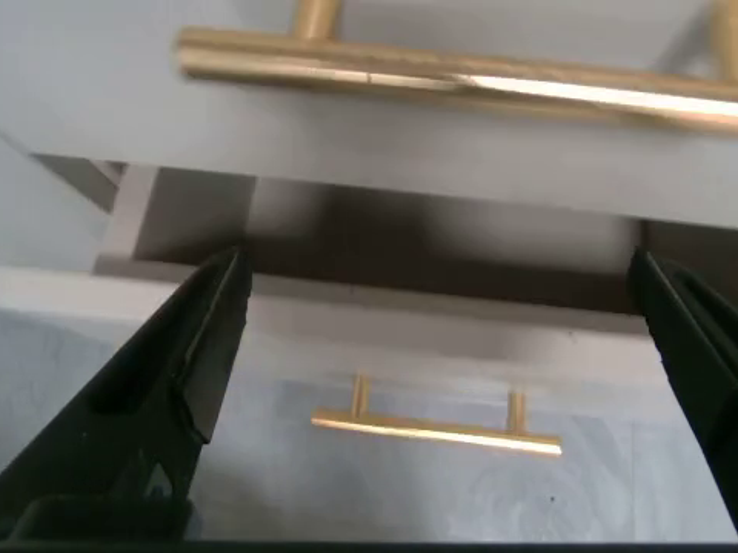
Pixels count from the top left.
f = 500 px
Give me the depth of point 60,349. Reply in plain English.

From the viewpoint of this photo, point 60,349 is 80.5 cm away.

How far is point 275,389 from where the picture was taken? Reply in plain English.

The distance from the camera to point 275,389 is 74.1 cm.

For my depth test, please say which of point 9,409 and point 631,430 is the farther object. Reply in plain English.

Out of point 9,409 and point 631,430, the one further from the camera is point 9,409.

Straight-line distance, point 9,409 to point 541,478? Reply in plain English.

distance from point 9,409 to point 541,478 is roughly 78.6 cm

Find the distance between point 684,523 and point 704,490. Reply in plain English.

A string stretched from point 684,523 to point 704,490 would measure 5.1 cm.

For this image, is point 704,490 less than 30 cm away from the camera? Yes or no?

no

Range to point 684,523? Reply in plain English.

The distance between the lens and point 684,523 is 62.8 cm.

